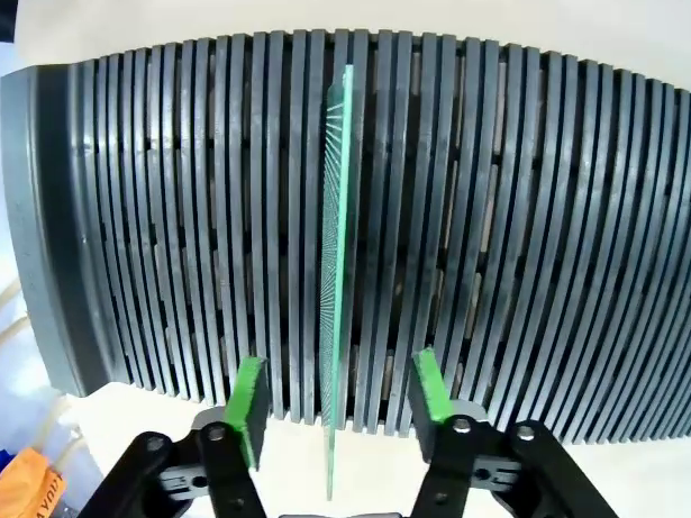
Input: Work out how far the spot at [115, 366] is from the camera's viewpoint. In cm, please. No need to be exact. Number only.
Output: 20
Input: Check the photo: how much farther is the orange tag at [27, 485] than the rack at [521, 269], in cm? No need to be exact. Number only.
Output: 101
Input: Does the camera see the spot at [494, 366] from a shorter distance than the spot at [652, 136]? (Y/N)
Output: N
Input: Roughly how far is the spot at [606, 307] from the rack at [521, 269] in the actual scene, in cm? No need to be exact. Number only.
Output: 4
Input: Give me the depth of the spot at [526, 93]. In cm, please. No need to be exact. Number only.
Output: 13
Input: camera to the spot at [570, 410] distance pls
In cm, please. No need to be exact. Number only.
Output: 17
Input: Need depth of the spot at [606, 307] from the camera. In cm, please. No need to be exact. Number only.
Output: 15
Input: Please determine how far apart the spot at [494, 366] and the orange tag at [27, 485] are. In cm, please. No need to be exact. Number only.
Output: 198
